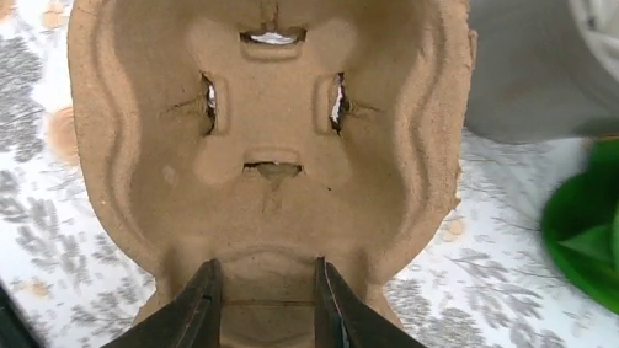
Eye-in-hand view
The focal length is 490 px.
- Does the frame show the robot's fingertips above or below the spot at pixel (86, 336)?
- above
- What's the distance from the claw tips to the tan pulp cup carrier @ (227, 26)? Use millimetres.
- 82 mm
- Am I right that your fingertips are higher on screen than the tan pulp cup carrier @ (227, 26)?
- no
